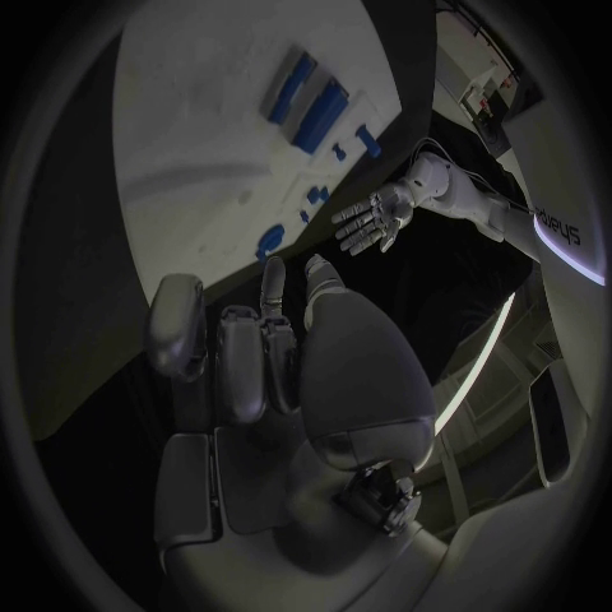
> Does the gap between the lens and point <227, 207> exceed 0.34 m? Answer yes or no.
no
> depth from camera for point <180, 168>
9.1 cm
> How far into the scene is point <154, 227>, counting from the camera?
9.7 cm
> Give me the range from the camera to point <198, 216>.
12.9 cm
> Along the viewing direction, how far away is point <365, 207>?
31.7 cm
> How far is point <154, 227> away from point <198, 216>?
4.1 cm
